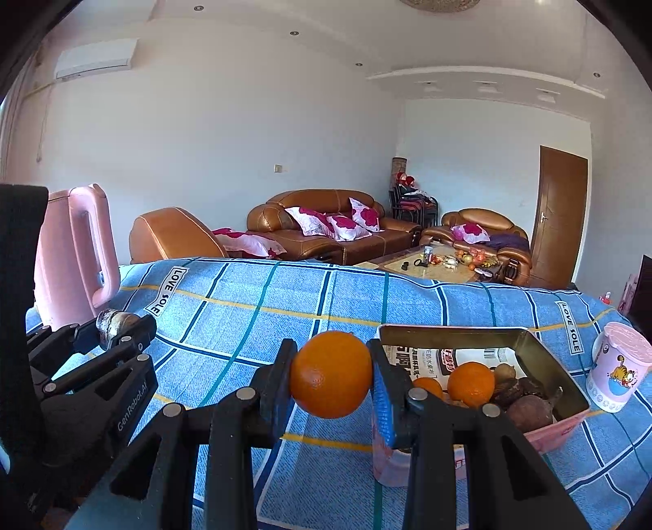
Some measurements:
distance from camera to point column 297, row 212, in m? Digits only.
2.347
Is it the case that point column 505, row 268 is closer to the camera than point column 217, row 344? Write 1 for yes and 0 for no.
0
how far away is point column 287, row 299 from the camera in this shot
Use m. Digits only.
0.322
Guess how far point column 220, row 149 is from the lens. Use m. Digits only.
2.013
